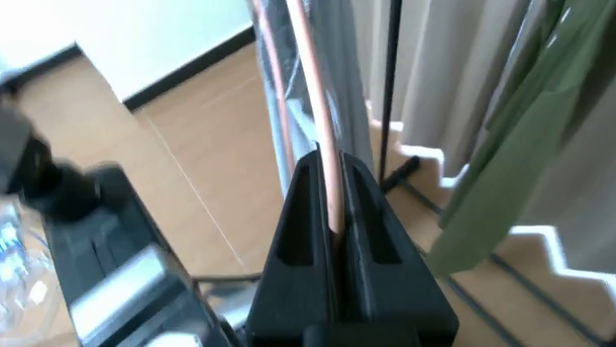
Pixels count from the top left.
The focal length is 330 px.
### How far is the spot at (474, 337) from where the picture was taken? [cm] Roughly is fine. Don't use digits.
Eighty-eight centimetres.

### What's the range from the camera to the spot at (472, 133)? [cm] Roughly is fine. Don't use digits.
Ninety-six centimetres.

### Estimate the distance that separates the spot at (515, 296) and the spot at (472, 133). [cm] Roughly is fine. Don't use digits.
Forty-seven centimetres.

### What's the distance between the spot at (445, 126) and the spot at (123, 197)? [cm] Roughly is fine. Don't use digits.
Ninety centimetres.

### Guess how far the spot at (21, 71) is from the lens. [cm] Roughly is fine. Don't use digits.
One hundred ninety-three centimetres.

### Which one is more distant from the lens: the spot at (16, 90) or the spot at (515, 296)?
The spot at (16, 90).

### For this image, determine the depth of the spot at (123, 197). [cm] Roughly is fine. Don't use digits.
Fifty-one centimetres.

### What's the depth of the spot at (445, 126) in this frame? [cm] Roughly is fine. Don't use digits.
One hundred two centimetres.

